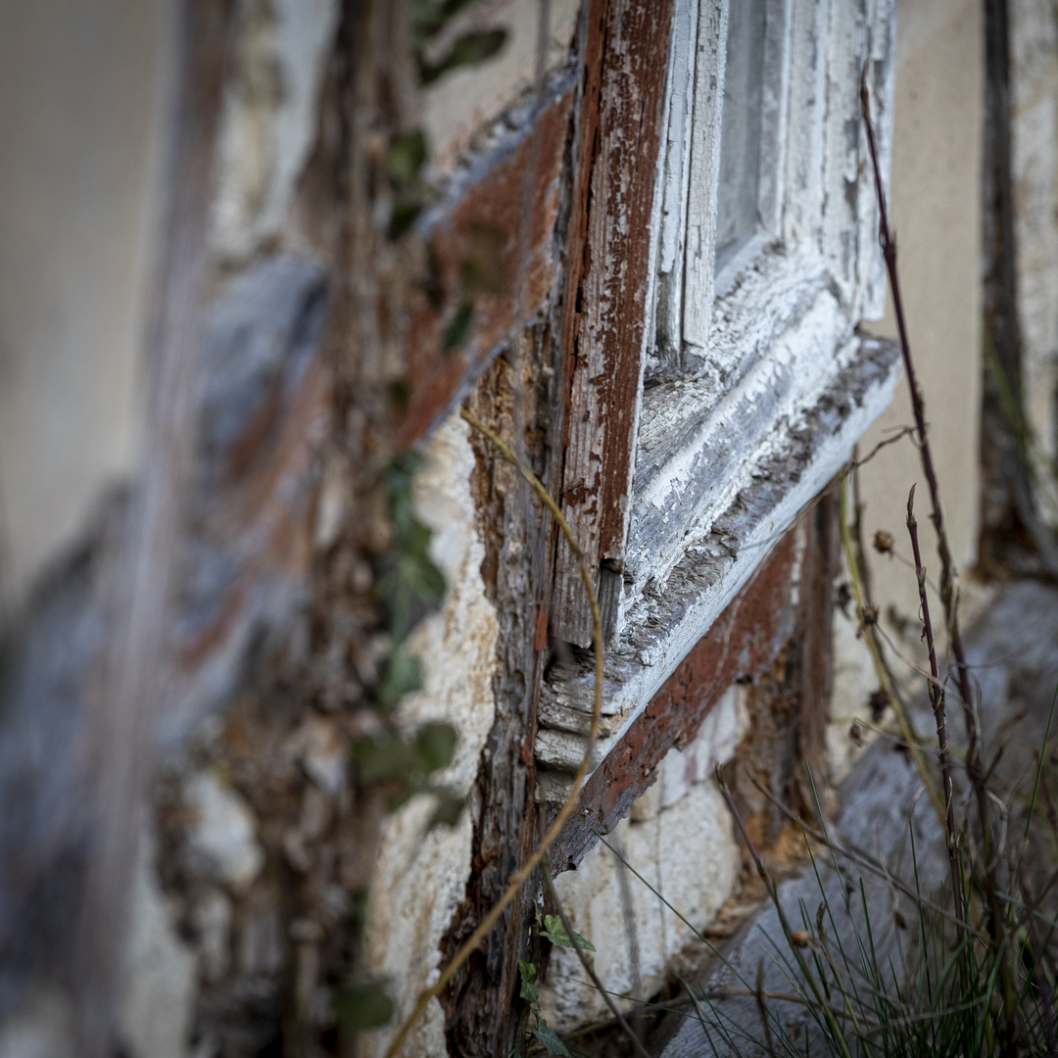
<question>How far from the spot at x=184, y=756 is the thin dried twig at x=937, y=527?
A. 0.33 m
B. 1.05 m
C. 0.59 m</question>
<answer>C</answer>
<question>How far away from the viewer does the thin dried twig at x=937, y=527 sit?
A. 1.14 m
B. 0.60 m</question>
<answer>A</answer>
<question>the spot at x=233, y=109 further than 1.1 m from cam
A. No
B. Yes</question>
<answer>A</answer>
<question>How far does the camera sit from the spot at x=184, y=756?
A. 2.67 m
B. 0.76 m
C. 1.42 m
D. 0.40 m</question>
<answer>B</answer>
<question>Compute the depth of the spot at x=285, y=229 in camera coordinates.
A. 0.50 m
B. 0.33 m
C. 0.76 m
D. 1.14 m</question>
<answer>C</answer>
